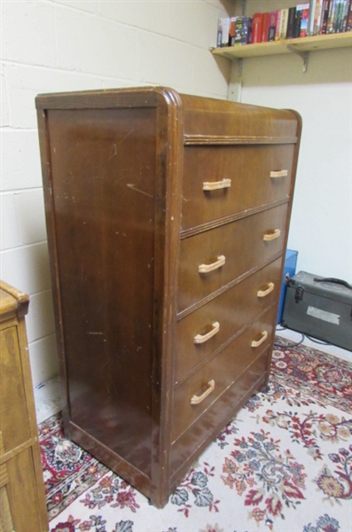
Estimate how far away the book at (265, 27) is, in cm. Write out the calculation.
Opposite edges: (266, 12), (264, 42)
True size ~ 15.7 cm
Size in pixels = sqrt((266 - 264)**2 + (42 - 12)**2) = 30 px
Focal length ~ 370 px
Distance from the camera = focal length * true size / size in pixels = 370 * 15.7 / 30 = 193.6 cm
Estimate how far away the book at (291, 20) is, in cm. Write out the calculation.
Opposite edges: (292, 7), (290, 38)
True size ~ 15.6 cm
Size in pixels = sqrt((292 - 290)**2 + (38 - 7)**2) = 31 px
Distance from the camera = focal length * true size / size in pixels = 370 * 15.6 / 31 = 186.2 cm
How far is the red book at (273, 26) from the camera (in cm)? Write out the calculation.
Opposite edges: (273, 11), (271, 41)
True size ~ 15.5 cm
Size in pixels = sqrt((273 - 271)**2 + (41 - 11)**2) = 30 px
Distance from the camera = focal length * true size / size in pixels = 370 * 15.5 / 30 = 191.2 cm
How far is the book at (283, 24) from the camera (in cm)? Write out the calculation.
Opposite edges: (283, 8), (282, 39)
True size ~ 15.7 cm
Size in pixels = sqrt((283 - 282)**2 + (39 - 8)**2) = 31 px
Distance from the camera = focal length * true size / size in pixels = 370 * 15.7 / 31 = 187.4 cm
